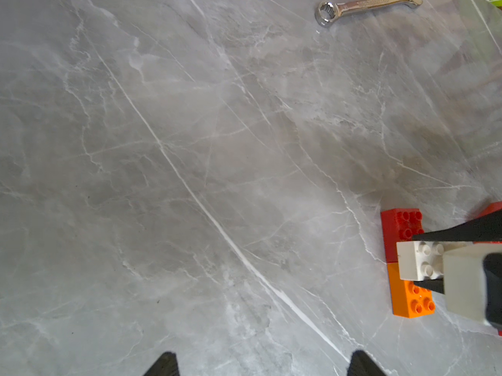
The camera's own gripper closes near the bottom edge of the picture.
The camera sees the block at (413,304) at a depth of 0.238 m.
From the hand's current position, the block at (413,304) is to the right.
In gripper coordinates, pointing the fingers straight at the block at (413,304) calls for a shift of 0.140 m to the right and 0.082 m down.
